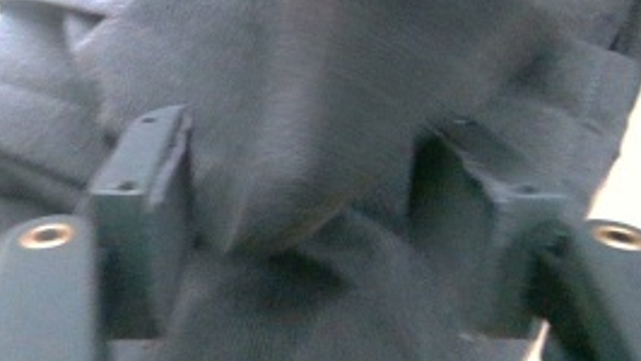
3D dist pixel [367, 328] to pixel [225, 345] = 3.6 cm
line length pixel [372, 285] to pixel [37, 172] = 9.7 cm
more distant of pixel [37, 172] / pixel [466, 193] = pixel [37, 172]
depth to pixel [314, 323] = 13.3 cm
pixel [225, 345] camera depth = 12.6 cm
pixel [372, 285] compared to pixel [596, 148], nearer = pixel [372, 285]
